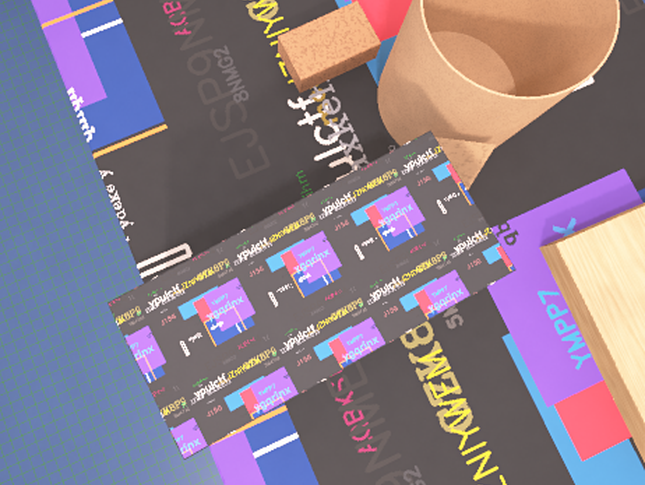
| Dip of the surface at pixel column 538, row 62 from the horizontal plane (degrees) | 90 |
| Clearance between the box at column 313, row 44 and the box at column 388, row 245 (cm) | 11 |
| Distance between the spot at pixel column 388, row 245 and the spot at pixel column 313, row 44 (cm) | 22 |
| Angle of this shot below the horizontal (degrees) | 81 |
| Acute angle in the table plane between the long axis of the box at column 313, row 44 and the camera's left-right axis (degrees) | 27 |
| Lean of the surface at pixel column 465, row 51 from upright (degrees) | 90 |
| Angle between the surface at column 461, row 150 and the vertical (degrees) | 22 |
